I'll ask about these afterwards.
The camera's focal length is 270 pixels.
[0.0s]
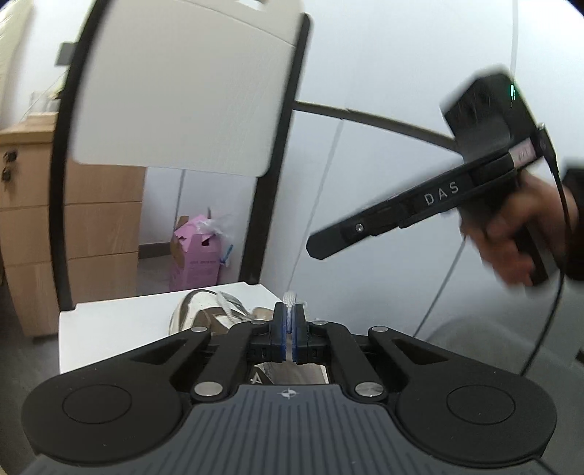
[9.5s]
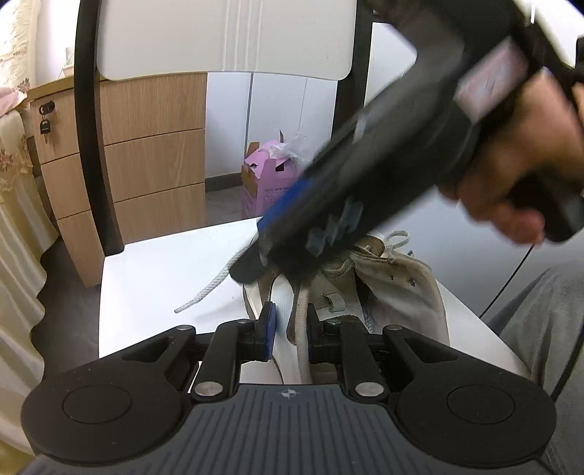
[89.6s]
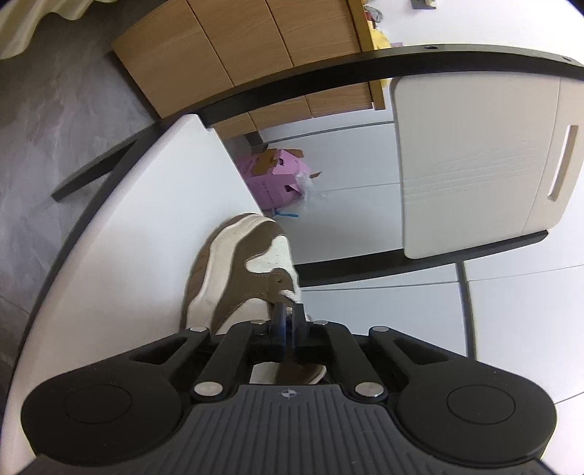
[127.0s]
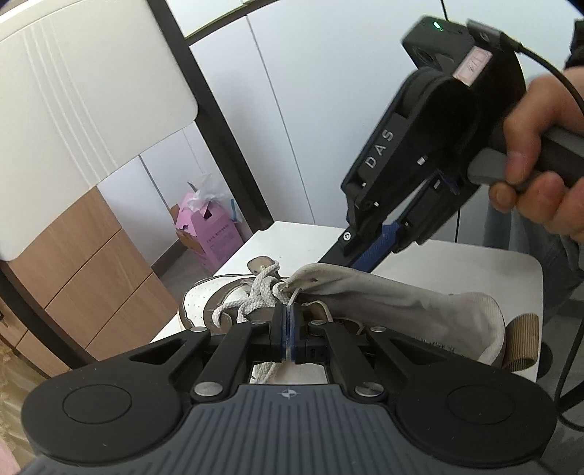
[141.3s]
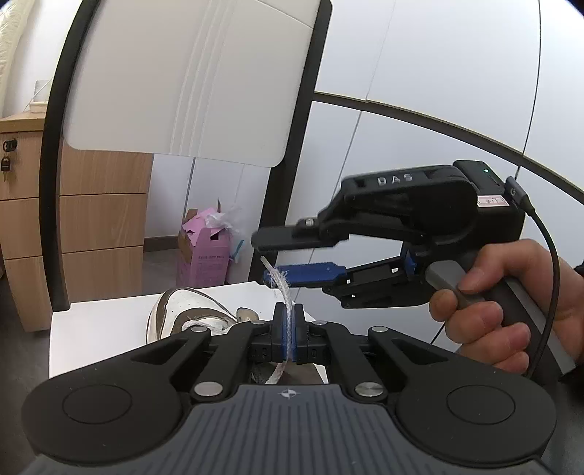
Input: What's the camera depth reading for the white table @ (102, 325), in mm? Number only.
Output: 248
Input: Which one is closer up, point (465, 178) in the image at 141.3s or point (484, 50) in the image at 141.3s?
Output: point (465, 178) in the image at 141.3s
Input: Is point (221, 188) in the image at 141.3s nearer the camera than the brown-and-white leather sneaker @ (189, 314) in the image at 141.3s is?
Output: no
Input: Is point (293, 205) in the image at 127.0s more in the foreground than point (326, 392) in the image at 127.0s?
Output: no
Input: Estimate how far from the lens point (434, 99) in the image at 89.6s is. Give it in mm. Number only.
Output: 214
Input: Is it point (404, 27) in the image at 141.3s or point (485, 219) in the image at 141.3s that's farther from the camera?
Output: point (404, 27) in the image at 141.3s
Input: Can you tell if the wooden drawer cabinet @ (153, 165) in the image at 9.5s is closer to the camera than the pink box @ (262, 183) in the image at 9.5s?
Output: yes
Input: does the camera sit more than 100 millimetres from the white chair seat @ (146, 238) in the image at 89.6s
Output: yes
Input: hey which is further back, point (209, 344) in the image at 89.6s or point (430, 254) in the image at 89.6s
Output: point (430, 254) in the image at 89.6s
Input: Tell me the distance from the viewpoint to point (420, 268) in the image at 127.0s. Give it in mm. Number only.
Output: 253
